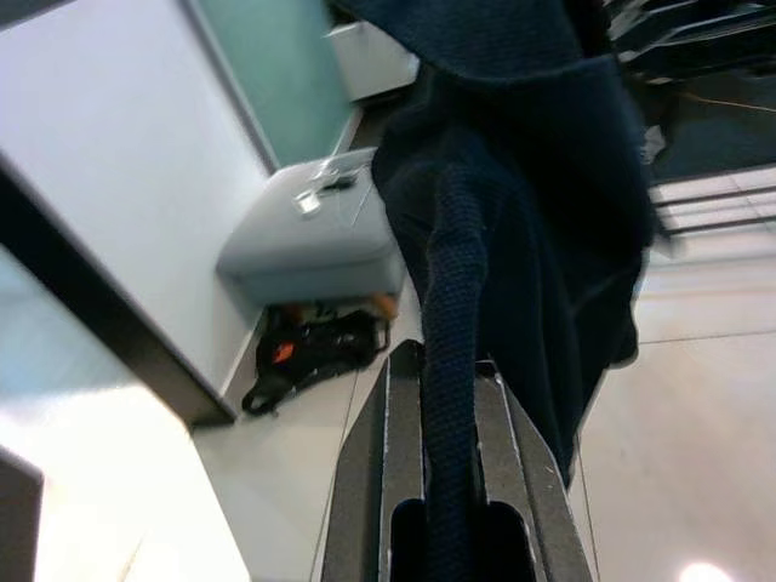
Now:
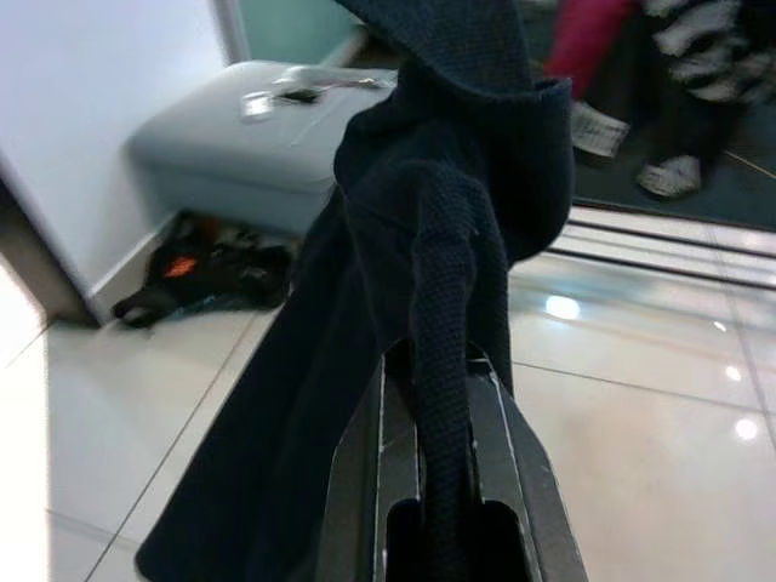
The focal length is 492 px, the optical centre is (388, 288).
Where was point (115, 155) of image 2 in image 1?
[209, 276]
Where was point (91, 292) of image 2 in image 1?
[221, 393]
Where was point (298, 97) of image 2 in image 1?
[337, 185]
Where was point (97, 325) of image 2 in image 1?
[231, 420]
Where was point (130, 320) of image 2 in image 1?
[257, 408]
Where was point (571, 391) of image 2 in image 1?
[650, 359]
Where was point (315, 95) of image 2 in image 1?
[351, 179]
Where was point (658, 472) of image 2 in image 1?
[754, 406]
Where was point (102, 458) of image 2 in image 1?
[274, 526]
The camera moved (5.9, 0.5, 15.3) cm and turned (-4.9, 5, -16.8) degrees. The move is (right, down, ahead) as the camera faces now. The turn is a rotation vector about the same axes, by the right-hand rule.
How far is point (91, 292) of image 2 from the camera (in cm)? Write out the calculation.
In image 1: (221, 393)
Lens distortion: small
Without the rotation = (221, 393) rotated by (4.9, -5, 16.8) degrees = (156, 293)
Disparity in x = 156 - 91 = 65 px
Pixels from centre = 156 - 388 = -232 px
Depth = (focal length * move right - pixels from centre * move ahead) / disparity = (492 * 5.9 - (-232) * 15.3) / 65 = (2902.8 - (-3549.6)) / 65 = 6452.4 / 65 = 99.3 cm
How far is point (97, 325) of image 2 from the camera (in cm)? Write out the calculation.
In image 1: (231, 420)
Lens distortion: small
Without the rotation = (231, 420) rotated by (4.9, -5, 16.8) degrees = (159, 322)
Disparity in x = 159 - 97 = 62 px
Pixels from centre = 159 - 388 = -229 px
Depth = (focal length * move right - pixels from centre * move ahead) / disparity = (492 * 5.9 - (-229) * 15.3) / 62 = (2902.8 - (-3503.7)) / 62 = 6406.5 / 62 = 103.3 cm
